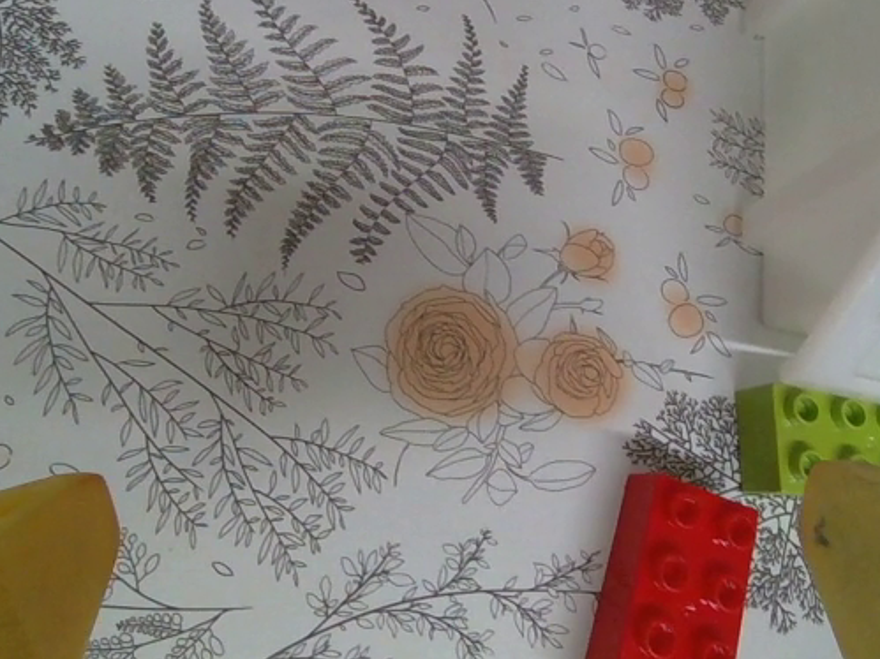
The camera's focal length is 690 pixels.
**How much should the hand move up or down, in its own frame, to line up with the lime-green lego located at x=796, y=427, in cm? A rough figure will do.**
down 6 centimeters

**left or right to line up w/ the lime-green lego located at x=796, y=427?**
right

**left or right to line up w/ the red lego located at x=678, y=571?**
right

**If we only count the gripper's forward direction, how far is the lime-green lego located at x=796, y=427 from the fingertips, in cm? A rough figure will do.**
9 centimeters

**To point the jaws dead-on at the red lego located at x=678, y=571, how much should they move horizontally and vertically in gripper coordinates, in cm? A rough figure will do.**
right 6 centimeters / down 8 centimeters

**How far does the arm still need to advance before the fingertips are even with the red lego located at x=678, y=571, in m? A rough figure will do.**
0.05 meters

